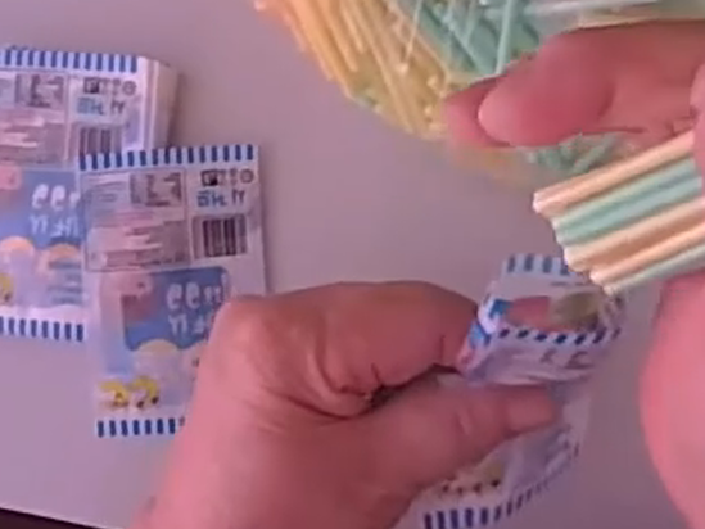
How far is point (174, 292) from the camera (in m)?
0.367
